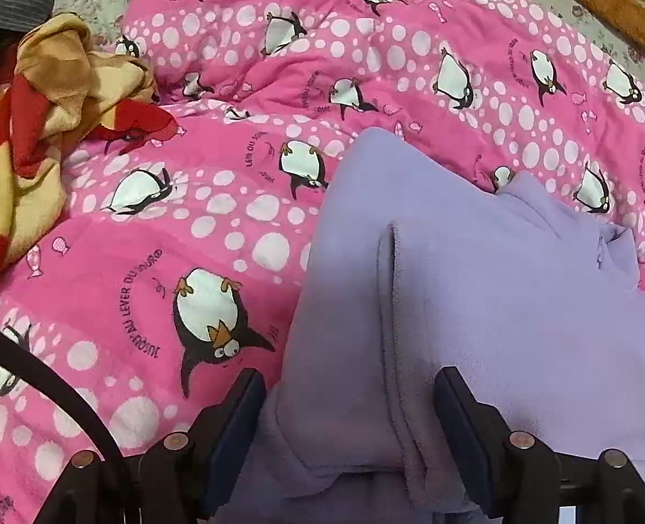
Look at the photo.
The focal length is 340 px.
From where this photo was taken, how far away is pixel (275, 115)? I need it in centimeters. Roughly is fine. 26cm or so.
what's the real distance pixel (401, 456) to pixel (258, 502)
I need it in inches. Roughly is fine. Looks like 2in.
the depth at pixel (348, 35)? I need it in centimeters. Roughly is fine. Maybe 25cm.
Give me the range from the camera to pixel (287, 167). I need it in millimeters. That's 226mm.
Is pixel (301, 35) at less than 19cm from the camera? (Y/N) N
